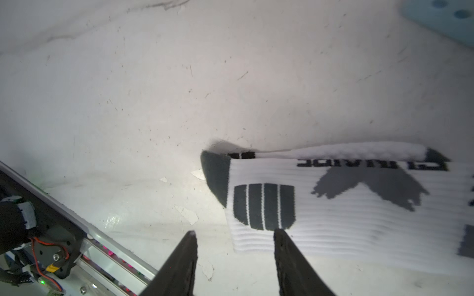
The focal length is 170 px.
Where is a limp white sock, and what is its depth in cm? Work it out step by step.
Pixel: (387, 211)
Edges: (333, 256), (345, 144)
Apparent size = sqrt((345 - 333)^2 + (256 - 144)^2) = 113 px
True size ≈ 9.0 cm
Depth = focal length * true size / apparent size = 170 * 9.0 / 113 = 13.5 cm
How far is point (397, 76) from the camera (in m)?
0.135
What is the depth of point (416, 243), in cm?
12.1
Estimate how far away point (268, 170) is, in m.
0.149
